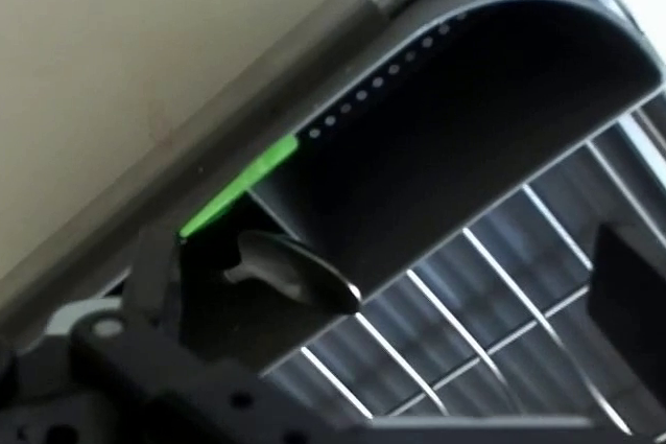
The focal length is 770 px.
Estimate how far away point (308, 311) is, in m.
0.23
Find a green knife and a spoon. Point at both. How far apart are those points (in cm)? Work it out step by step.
Green knife: at (240, 186), depth ≈ 20.2 cm
Spoon: at (308, 279), depth ≈ 22.6 cm
Gap across the image ≈ 3.5 cm
Depth gap = 22.6 - 20.2 = 2.4 cm
Total distance = √(gap across the image² + depth gap²) = √(3.5² + 2.4²) = 4.2 cm
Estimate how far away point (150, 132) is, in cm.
36.9
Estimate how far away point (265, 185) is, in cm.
22.4
